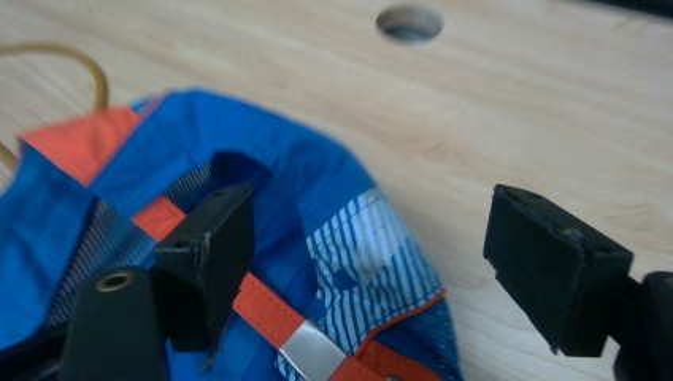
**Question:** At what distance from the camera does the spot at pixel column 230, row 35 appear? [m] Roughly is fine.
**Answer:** roughly 0.26 meters

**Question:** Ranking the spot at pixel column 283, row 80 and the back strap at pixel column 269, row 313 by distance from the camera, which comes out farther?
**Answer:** the spot at pixel column 283, row 80

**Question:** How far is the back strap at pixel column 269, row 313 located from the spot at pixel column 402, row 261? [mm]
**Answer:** roughly 53 millimeters

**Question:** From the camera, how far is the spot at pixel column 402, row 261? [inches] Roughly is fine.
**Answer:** roughly 5 inches

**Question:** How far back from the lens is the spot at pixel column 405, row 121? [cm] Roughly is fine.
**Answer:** roughly 21 centimeters

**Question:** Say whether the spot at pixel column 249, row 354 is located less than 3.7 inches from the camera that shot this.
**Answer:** nope

